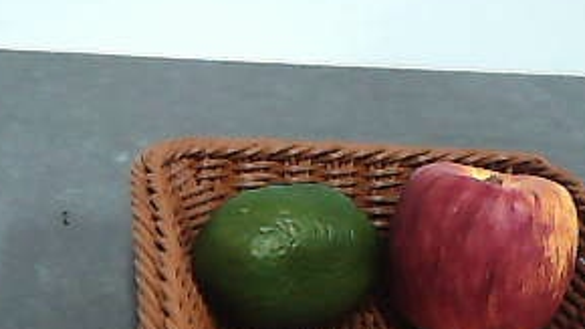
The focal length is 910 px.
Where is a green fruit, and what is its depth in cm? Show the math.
Location: (287, 253)
Opposite edges: (194, 257), (378, 257)
Span in pixels = 378 - 194 = 184 px
Physical span ≈ 7.4 cm
Distance from the camera = focal length × physical span / span in pixels = 910 × 7.4 / 184 = 36.6 cm
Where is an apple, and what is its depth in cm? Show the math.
Location: (483, 241)
Opposite edges: (389, 242), (572, 273)
Span in pixels = √((572 - 389)² + (273 - 242)²) = 186 px
Physical span ≈ 6.8 cm
Distance from the camera = focal length × physical span / span in pixels = 910 × 6.8 / 186 = 33.3 cm
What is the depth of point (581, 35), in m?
0.739
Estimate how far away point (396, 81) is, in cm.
72.4
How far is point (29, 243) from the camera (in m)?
0.450
